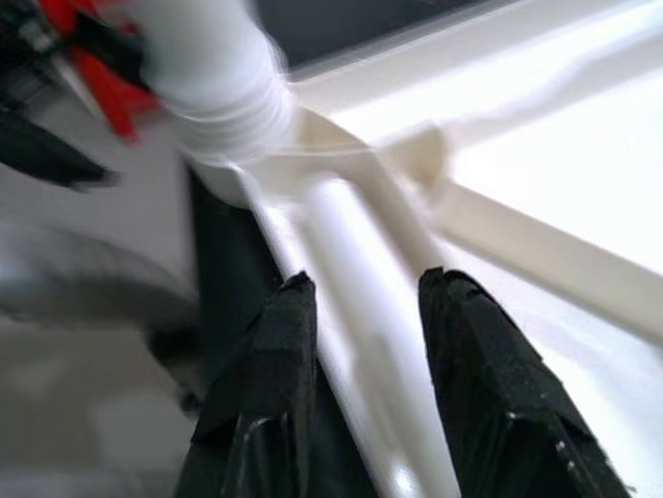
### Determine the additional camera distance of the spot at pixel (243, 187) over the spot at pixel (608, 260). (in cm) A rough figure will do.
4 cm

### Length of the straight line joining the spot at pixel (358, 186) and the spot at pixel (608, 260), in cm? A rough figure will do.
11 cm

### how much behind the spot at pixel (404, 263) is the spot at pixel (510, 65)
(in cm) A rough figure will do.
7 cm

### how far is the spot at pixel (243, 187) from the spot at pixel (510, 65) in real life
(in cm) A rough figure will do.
16 cm

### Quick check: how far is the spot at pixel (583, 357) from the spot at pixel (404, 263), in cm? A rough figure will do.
8 cm

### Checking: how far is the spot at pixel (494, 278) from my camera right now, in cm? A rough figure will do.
18 cm

